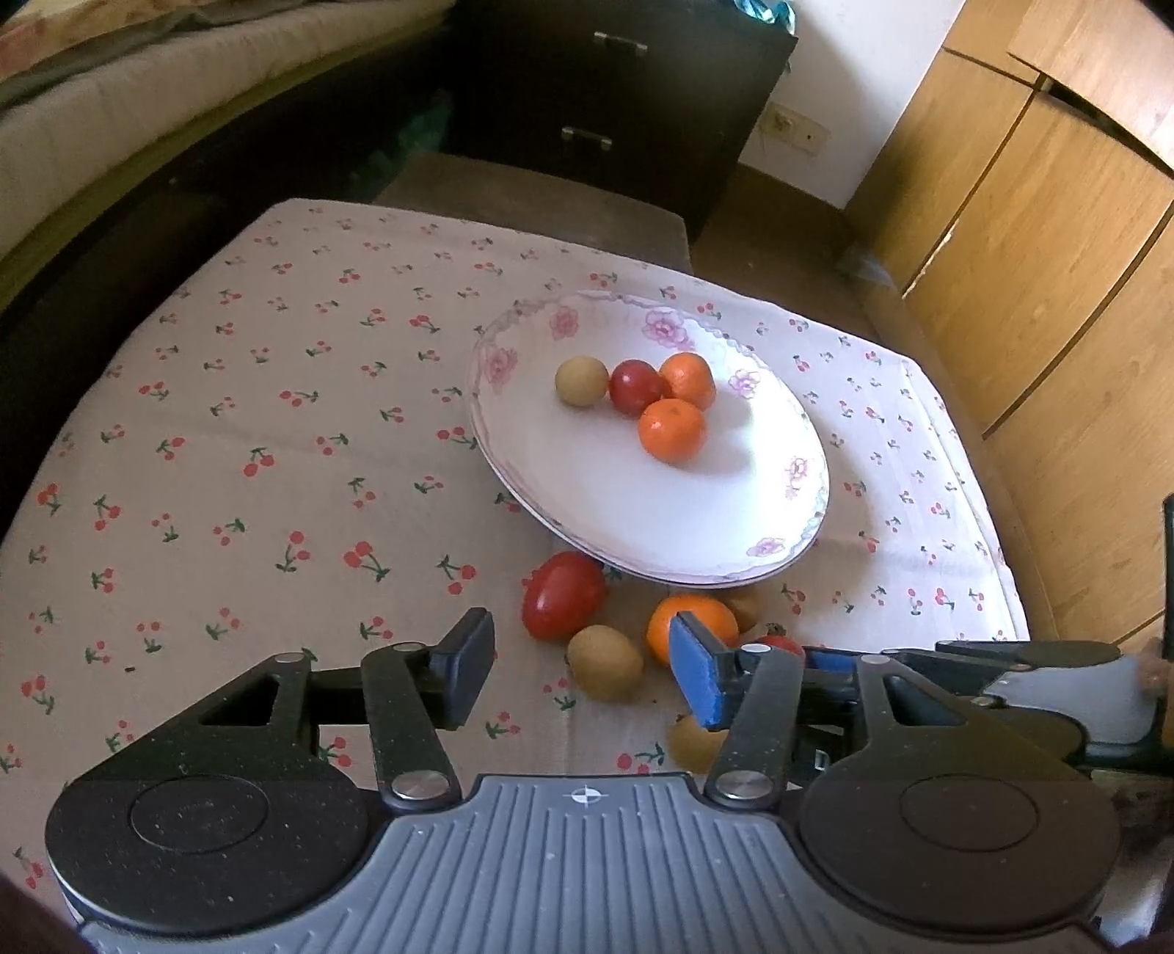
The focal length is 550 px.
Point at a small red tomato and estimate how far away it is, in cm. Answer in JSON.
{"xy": [634, 386], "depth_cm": 27.1}
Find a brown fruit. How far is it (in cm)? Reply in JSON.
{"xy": [580, 380], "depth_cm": 26.8}
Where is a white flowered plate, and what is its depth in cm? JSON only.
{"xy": [660, 514], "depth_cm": 25.5}
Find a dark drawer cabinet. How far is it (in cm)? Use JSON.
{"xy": [608, 88], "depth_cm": 75.9}
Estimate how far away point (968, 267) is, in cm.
79.8
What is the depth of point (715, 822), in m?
0.054
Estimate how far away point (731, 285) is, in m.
0.996
